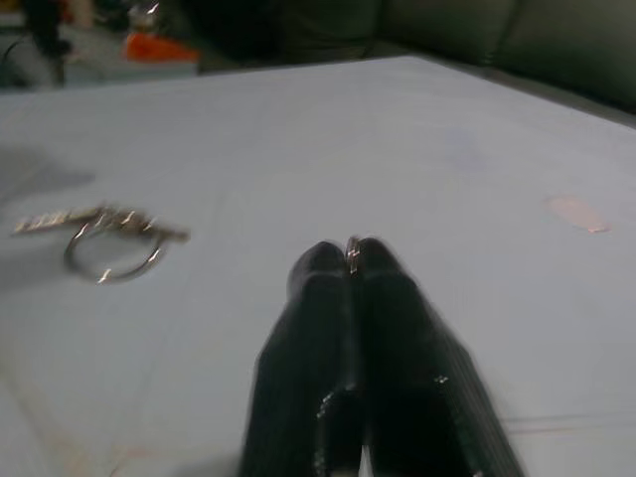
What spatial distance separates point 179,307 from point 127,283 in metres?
0.026

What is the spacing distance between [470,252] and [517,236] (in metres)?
0.052

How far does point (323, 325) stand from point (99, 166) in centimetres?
22.6

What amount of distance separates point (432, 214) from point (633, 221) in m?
0.189

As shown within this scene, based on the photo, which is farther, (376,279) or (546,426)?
(546,426)

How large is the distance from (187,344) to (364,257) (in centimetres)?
10.0

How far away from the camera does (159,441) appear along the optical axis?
0.124 metres

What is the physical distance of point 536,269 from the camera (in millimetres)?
245

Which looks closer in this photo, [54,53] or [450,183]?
[450,183]

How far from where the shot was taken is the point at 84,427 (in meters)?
0.124

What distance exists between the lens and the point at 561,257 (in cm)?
26.3

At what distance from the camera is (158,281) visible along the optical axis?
0.177 m

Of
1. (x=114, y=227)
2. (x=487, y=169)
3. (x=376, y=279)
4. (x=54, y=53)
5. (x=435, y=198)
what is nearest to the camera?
(x=376, y=279)

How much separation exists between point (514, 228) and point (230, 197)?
0.196 m

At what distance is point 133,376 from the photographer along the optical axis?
0.140m

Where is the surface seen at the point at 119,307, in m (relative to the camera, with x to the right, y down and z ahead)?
(-0.080, 0.031, 0.163)

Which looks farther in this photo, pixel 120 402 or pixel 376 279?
pixel 120 402

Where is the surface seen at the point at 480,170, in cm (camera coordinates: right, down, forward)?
(14.4, -5.5, 35.6)

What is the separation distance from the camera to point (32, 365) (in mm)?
137

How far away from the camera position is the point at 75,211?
20.3 cm

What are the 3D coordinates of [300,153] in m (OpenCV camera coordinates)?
(-0.013, -0.061, 0.311)

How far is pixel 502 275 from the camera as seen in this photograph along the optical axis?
23.3 cm

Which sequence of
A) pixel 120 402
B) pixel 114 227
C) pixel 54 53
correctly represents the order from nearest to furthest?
pixel 120 402
pixel 114 227
pixel 54 53
